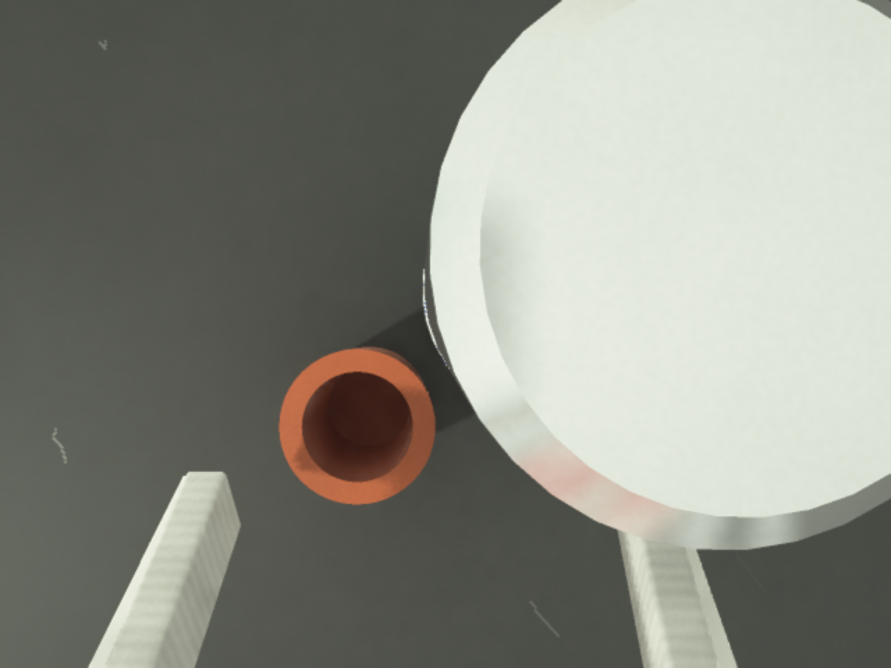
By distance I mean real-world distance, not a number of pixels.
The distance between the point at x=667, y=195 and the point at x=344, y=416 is 13.9 cm.
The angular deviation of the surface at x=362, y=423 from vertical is 90°.
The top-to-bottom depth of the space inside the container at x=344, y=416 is 3.7 cm.
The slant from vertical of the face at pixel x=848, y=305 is 90°.
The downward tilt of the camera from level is 88°.
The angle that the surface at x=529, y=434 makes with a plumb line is 45°.
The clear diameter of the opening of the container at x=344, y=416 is 2.3 cm.
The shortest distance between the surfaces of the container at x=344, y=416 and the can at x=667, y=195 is 0.6 cm.
